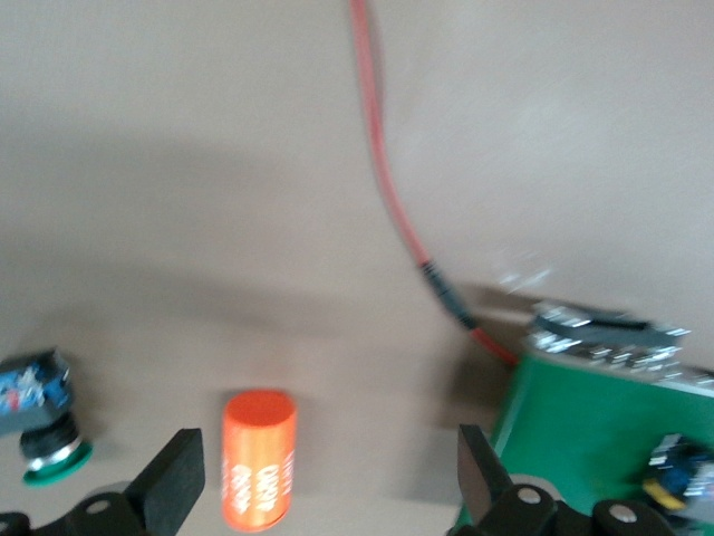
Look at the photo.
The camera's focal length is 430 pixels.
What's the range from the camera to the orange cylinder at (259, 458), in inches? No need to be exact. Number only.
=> 11
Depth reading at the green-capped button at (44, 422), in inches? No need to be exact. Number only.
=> 10
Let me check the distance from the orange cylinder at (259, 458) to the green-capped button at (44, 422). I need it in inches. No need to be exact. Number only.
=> 5
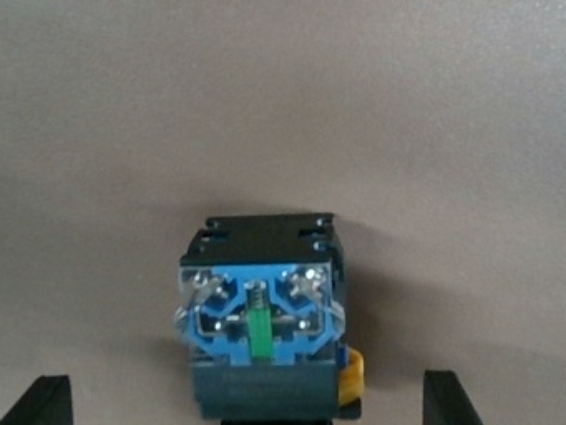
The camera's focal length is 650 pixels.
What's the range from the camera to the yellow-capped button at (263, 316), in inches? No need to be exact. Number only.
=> 6
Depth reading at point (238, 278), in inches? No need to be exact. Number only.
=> 5
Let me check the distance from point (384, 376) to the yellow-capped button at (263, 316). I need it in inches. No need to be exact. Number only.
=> 2
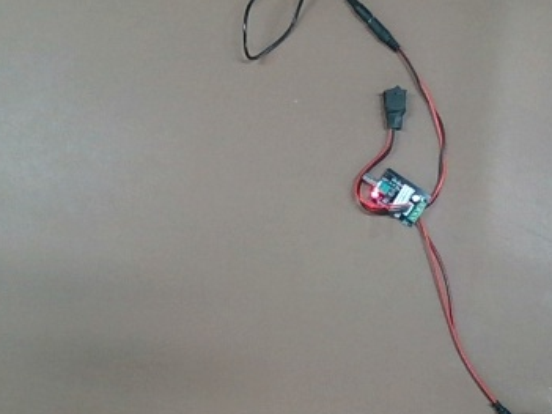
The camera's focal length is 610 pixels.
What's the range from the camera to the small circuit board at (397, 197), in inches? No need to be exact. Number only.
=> 22
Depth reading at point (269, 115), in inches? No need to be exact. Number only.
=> 23
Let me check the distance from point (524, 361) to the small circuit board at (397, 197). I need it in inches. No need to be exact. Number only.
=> 8
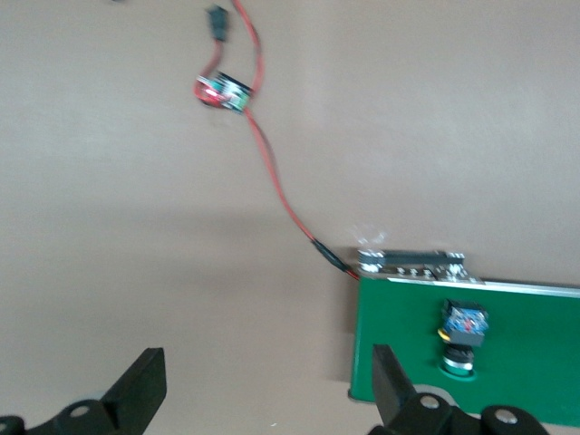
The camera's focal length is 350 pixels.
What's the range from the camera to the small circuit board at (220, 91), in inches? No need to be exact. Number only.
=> 17
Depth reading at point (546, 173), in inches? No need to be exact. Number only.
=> 16
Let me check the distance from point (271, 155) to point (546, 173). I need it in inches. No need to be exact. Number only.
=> 13
